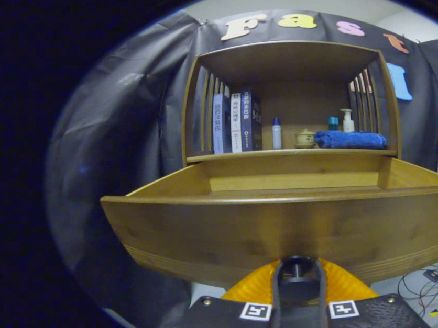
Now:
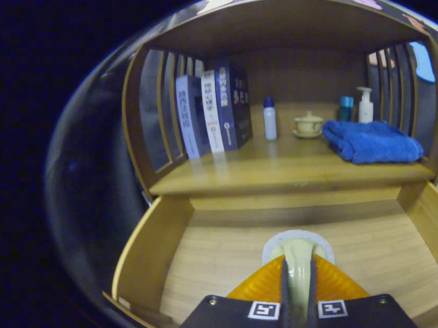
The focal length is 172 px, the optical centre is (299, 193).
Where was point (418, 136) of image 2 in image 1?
[383, 132]
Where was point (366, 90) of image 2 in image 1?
[347, 110]
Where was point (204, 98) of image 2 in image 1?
[232, 112]
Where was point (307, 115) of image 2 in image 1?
[304, 131]
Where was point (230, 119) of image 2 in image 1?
[249, 128]
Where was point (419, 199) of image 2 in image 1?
[390, 174]
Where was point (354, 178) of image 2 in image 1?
[329, 150]
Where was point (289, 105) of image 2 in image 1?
[291, 126]
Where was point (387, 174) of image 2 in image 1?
[354, 150]
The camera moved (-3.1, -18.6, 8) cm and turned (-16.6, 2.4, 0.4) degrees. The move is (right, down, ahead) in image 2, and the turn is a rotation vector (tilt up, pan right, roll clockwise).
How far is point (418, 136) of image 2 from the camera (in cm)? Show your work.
In image 1: (383, 132)
Lens distortion: too large to triangulate
Depth by eye ≈ 29.7 cm
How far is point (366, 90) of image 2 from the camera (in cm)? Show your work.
In image 1: (347, 110)
Lens distortion: too large to triangulate
Depth by eye ≈ 37.9 cm
